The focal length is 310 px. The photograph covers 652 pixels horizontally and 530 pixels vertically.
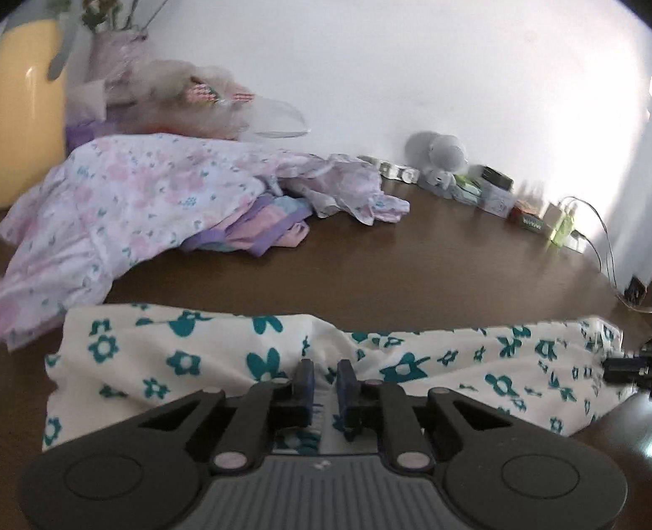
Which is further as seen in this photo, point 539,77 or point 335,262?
point 539,77

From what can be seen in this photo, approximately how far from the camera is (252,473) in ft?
0.17

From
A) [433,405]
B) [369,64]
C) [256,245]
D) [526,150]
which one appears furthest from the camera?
[526,150]

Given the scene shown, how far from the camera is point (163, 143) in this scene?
0.28m

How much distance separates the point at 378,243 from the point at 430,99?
44.9cm

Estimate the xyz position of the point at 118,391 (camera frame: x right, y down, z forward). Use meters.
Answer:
(-0.096, 0.055, 0.112)

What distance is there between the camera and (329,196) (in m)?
0.36

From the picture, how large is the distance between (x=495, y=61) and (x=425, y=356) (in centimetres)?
72.0

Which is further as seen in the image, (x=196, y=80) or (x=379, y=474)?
(x=196, y=80)

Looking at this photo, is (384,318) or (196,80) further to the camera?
(196,80)

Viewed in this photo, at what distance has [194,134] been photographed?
0.40 metres

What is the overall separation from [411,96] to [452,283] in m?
0.47

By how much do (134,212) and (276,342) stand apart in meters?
0.16

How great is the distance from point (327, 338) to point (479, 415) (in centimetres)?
11.0

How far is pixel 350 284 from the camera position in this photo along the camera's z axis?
266 millimetres

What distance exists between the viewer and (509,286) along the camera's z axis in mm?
348

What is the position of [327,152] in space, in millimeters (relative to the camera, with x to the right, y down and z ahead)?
(4, -240, 635)

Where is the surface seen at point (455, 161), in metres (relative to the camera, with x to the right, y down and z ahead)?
(0.271, -0.223, 0.594)

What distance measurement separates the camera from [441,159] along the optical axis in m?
0.60

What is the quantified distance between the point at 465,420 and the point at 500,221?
675 mm

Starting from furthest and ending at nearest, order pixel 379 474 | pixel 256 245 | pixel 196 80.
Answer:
pixel 196 80
pixel 256 245
pixel 379 474

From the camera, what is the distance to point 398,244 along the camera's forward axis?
36.0 centimetres

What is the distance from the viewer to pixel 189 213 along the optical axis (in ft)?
0.78
